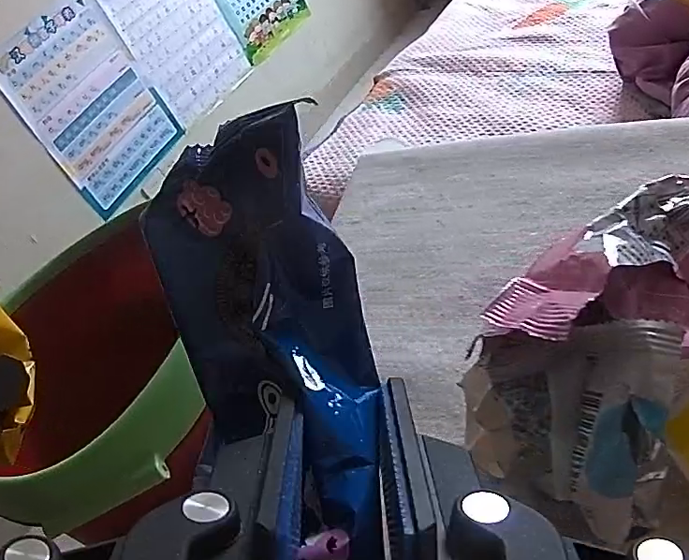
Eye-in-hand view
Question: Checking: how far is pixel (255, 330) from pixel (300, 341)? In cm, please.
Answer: 1.1 cm

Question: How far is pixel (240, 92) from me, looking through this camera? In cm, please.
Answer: 187.4 cm

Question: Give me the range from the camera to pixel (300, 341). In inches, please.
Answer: 4.9 in

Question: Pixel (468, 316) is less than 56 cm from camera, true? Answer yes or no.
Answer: yes

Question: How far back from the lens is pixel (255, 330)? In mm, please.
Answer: 128 mm

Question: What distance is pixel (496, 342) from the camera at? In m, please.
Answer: 0.193 m

